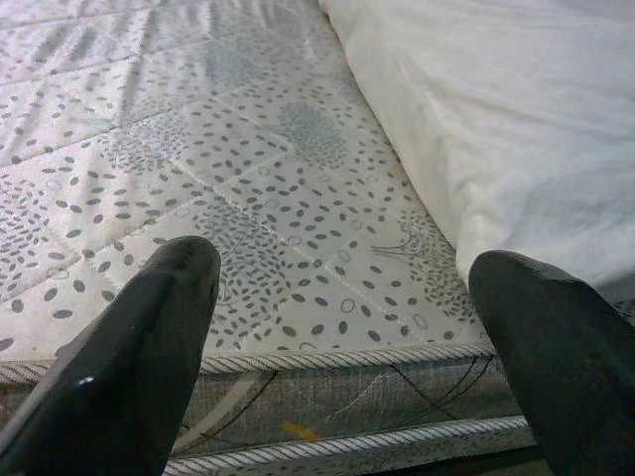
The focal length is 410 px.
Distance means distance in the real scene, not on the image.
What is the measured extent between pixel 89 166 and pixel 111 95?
0.330 feet

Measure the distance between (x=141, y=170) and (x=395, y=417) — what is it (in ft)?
0.816

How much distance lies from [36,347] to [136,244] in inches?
3.05

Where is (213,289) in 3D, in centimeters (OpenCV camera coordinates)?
(-2.6, 1.3, 9.8)

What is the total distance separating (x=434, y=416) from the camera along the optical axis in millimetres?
269

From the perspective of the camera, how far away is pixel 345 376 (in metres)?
0.235

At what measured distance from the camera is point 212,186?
30.3 centimetres

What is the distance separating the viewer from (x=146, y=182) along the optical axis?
0.955 ft

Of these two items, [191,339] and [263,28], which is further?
[263,28]

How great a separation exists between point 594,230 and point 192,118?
1.036 ft

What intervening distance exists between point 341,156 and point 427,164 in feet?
0.298

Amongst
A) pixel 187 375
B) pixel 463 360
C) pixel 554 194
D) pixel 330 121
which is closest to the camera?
pixel 187 375

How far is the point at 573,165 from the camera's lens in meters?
0.220

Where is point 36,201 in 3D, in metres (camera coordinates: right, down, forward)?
(-0.185, -0.023, 0.258)

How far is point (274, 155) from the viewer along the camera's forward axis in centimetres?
35.0

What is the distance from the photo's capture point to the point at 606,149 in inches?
8.65

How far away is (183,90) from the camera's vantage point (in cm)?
38.7

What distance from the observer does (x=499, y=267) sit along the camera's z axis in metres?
0.094

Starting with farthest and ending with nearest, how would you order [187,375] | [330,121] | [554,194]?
[330,121] > [554,194] > [187,375]

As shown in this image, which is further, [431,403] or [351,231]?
[351,231]

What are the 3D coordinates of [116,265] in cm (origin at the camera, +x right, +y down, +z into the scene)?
(-12.3, 1.7, 23.9)

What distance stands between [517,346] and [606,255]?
0.598 ft

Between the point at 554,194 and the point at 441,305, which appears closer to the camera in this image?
the point at 554,194
